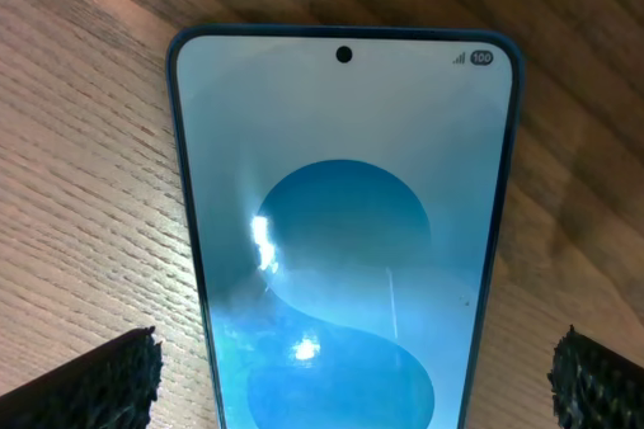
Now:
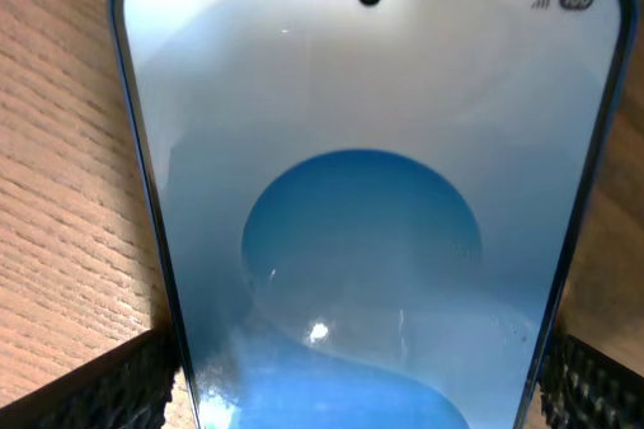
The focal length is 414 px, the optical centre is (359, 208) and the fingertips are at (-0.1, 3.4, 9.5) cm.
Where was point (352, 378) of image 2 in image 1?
[337, 339]
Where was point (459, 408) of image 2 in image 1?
[420, 362]
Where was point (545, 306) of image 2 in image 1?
[480, 276]
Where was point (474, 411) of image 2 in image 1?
[433, 364]
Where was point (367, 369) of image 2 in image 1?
[347, 331]
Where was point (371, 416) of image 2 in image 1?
[351, 371]
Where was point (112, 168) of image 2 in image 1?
[156, 175]
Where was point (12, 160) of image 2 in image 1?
[81, 170]
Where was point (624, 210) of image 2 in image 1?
[539, 204]
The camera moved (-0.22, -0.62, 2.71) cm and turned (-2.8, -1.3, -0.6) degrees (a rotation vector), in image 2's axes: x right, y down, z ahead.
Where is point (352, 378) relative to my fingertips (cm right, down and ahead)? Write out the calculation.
Same point in image 1: (337, 339)
Lens distortion: small
Without the rotation = (337, 339) rotated by (2.8, 1.3, 0.6) degrees = (345, 317)
Parallax in y = 317 − 378 = -61 px
Pixels from centre = 317 − 208 = 109 px
Depth = (focal length × move down − pixels from centre × move ahead) / parallax = (414 × (-0.62) − 109 × 2.71) / (-61) = (-256.68 − 295.39) / (-61) = -552.07 / (-61) = 9.1 cm
Right of the camera = (x − centre x) × depth / focal length = (352 − 359) × 9.1 / 414 = -0.2 cm
Down from the camera = (y − centre y) × depth / focal length = (378 − 208) × 9.1 / 414 = 3.7 cm
Offset = (right, down, depth) − fingertips = (-0.2, 3.7, 9.1) − (-0.1, 3.4, 9.5) = (-0.1, 0.3, -0.4) cm
Between the fingers? yes
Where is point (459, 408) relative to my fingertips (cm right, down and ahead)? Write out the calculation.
Same point in image 1: (420, 362)
Lens distortion: small
Without the rotation = (420, 362) rotated by (2.8, 1.3, 0.6) degrees = (427, 341)
Parallax in y = 341 − 408 = -67 px
Pixels from centre = 341 − 208 = 133 px
Depth = (focal length × move down − pixels from centre × move ahead) / parallax = (414 × (-0.62) − 133 × 2.71) / (-67) = (-256.68 − 360.43) / (-67) = -617.11 / (-67) = 9.2 cm
Right of the camera = (x − centre x) × depth / focal length = (459 − 359) × 9.2 / 414 = 2.2 cm
Down from the camera = (y − centre y) × depth / focal length = (408 − 208) × 9.2 / 414 = 4.4 cm
Offset = (right, down, depth) − fingertips = (2.2, 4.4, 9.2) − (-0.1, 3.4, 9.5) = (2.3, 1.0, -0.3) cm
Between the fingers? maybe
